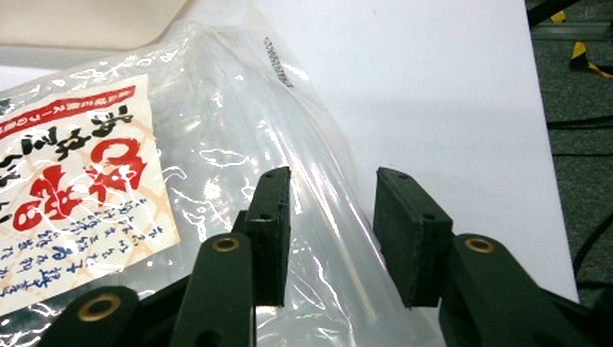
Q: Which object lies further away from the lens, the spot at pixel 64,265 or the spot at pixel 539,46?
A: the spot at pixel 539,46
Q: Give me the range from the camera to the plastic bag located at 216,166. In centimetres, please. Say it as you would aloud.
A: fourteen centimetres
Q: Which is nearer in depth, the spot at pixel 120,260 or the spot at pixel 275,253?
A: the spot at pixel 275,253
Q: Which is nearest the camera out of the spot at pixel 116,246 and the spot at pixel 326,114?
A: the spot at pixel 116,246
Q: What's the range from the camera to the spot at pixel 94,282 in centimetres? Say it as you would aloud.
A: twelve centimetres
